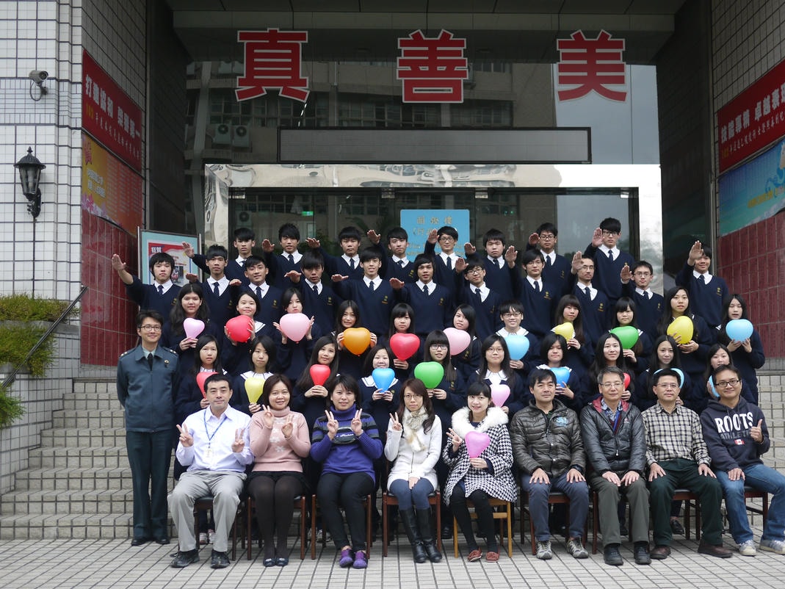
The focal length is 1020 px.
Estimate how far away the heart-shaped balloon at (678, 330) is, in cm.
824.0
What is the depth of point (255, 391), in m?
7.420
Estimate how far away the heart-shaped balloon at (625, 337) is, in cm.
822.0
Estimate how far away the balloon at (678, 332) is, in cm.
824.0
